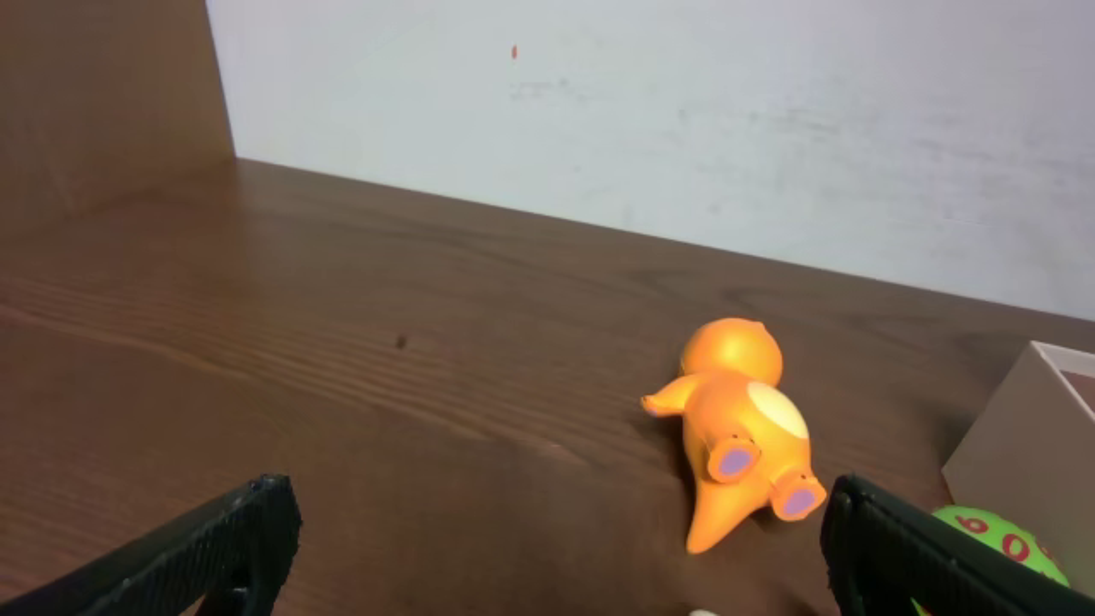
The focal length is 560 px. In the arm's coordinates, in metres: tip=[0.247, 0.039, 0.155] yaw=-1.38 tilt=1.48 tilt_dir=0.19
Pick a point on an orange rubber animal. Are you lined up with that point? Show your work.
Orange rubber animal: pixel (746, 437)
Spot straight below the gripper: below the image
Offset right in the image ≈ 0.107 m
Offset up in the image ≈ 0.134 m
Image right, in the arm's axes = (cos(yaw), sin(yaw)) = (cos(-1.38), sin(-1.38)) = (0.190, -0.982)
Image up, in the arm's axes = (-sin(yaw), cos(yaw)) = (0.982, 0.190)
Move = offset right × image right + offset up × image up = 0.107 × (0.190, -0.982) + 0.134 × (0.982, 0.190) = (0.152, -0.080) m
Target = tip + move = (0.247, 0.039) + (0.152, -0.080) = (0.399, -0.041) m
Distance to move = √(0.152² + (-0.080)²) = 0.172 m
Lined up (within 0.02 m)? 0.172 ≥ 0.02, so no
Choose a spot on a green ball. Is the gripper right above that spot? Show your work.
Green ball: pixel (982, 524)
Spot straight below the gripper: below the image
Offset right in the image ≈ 0.203 m
Offset up in the image ≈ 0.095 m
Image right, in the arm's axes = (cos(yaw), sin(yaw)) = (cos(-1.38), sin(-1.38)) = (0.190, -0.982)
Image up, in the arm's axes = (-sin(yaw), cos(yaw)) = (0.982, 0.190)
Move = offset right × image right + offset up × image up = 0.203 × (0.190, -0.982) + 0.095 × (0.982, 0.190) = (0.132, -0.181) m
Target = tip + move = (0.247, 0.039) + (0.132, -0.181) = (0.379, -0.142) m
Distance to move = √(0.132² + (-0.181)²) = 0.224 m
Lined up (within 0.02 m)? 0.224 ≥ 0.02, so no
